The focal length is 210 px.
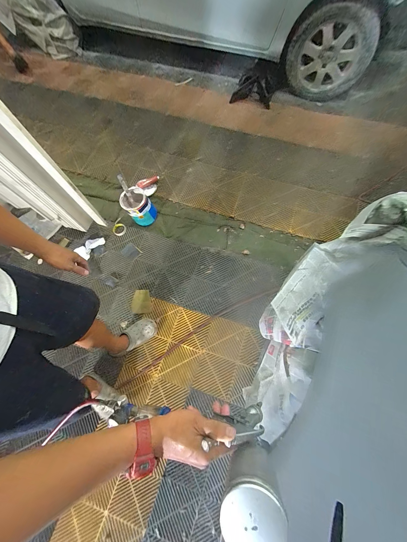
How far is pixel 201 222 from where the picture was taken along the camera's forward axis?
1439 mm

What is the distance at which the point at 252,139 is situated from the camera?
1701 mm

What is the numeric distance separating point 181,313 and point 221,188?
941mm

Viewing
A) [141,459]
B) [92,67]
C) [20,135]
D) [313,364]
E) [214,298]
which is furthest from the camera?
[92,67]

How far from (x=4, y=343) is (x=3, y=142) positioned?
0.766 metres

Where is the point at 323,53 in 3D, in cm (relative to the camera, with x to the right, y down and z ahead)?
(87.8, -159.5, 153.0)

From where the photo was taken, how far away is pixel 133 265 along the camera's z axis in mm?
1328

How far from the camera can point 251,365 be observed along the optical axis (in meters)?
1.133

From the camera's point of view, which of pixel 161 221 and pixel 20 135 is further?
pixel 161 221

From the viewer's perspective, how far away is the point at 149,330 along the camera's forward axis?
3.839 feet

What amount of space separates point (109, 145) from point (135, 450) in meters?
1.907

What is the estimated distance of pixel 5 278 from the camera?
1.572 ft

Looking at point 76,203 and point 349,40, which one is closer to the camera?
point 76,203

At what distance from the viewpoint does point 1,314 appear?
433 millimetres

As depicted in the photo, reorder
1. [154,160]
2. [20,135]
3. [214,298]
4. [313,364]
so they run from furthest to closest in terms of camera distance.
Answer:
1. [154,160]
2. [214,298]
3. [20,135]
4. [313,364]

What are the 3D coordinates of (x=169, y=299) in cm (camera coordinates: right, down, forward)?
(-20.6, 17.0, 126.1)

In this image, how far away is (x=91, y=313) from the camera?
29.60 inches

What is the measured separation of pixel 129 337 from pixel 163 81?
2.224 m

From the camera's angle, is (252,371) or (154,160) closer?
(252,371)

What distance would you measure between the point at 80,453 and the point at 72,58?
2.886 m

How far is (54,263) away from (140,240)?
87.2cm

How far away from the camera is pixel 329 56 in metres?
1.578

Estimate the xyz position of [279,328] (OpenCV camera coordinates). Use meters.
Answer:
(0.315, 0.238, 0.861)
